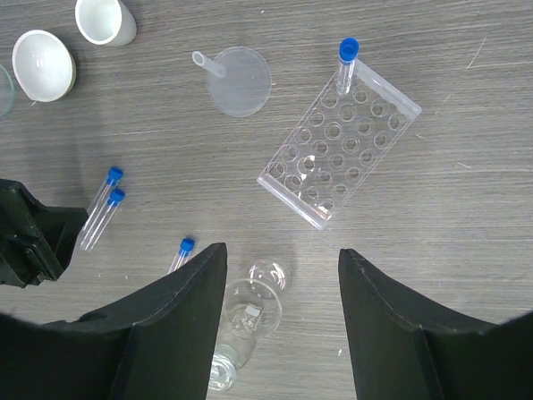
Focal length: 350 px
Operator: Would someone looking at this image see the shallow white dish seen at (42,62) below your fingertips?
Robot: No.
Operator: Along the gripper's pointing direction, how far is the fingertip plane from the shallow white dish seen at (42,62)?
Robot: 10 in or so.
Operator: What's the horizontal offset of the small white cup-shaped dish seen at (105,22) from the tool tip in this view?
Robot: It comes to 7 in left.
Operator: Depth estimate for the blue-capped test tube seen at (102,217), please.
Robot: About 15 in from the camera.
